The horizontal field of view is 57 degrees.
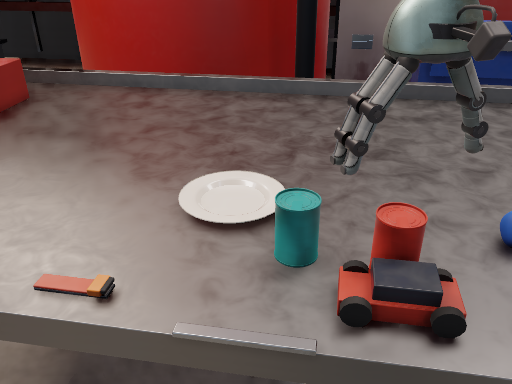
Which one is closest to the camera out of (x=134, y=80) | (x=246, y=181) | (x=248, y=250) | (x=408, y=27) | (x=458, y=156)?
(x=408, y=27)

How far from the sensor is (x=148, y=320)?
1.789 feet

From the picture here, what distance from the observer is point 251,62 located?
152.9 cm

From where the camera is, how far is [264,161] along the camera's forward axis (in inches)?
36.69

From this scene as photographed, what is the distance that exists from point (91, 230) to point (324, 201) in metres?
0.38

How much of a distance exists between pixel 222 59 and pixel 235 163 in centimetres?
68.2

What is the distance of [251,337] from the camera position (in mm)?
510

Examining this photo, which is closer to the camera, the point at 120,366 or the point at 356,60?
the point at 120,366

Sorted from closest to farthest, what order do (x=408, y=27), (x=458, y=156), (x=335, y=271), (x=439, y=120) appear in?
(x=408, y=27) → (x=335, y=271) → (x=458, y=156) → (x=439, y=120)

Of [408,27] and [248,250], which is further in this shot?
[248,250]

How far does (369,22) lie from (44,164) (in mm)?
2270

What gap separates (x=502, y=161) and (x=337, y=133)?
625 mm

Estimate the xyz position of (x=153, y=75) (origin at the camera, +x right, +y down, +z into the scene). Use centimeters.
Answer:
(-29.9, -34.0, 136.5)

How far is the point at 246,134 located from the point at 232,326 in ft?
1.96

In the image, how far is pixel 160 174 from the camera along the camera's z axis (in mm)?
884

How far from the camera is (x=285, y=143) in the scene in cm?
101.3

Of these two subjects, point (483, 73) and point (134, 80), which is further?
point (483, 73)

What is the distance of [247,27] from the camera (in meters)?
1.47

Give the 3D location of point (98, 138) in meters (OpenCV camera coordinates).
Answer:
(-0.353, -0.120, 1.048)

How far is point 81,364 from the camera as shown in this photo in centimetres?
154.9

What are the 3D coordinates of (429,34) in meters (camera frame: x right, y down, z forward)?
(0.143, -0.130, 0.386)

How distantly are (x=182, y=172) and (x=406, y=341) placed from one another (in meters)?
0.53

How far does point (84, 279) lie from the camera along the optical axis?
59.9cm
